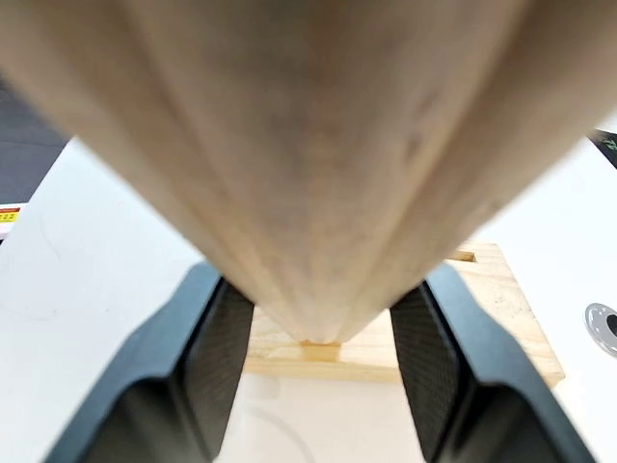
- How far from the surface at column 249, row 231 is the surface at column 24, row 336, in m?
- Approximately 0.230 m.
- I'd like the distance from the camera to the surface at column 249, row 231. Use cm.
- Close to 5.7 cm.
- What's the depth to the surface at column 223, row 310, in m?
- Maybe 0.068 m.
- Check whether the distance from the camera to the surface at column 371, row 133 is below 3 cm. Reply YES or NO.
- NO
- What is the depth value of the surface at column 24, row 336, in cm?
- It's 19.0 cm away.
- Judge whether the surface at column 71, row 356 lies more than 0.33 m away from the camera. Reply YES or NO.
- NO
